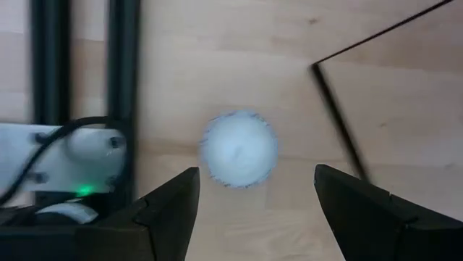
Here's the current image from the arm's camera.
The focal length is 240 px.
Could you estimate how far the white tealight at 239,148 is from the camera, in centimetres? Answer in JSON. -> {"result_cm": 17.7}
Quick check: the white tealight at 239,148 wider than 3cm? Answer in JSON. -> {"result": true}
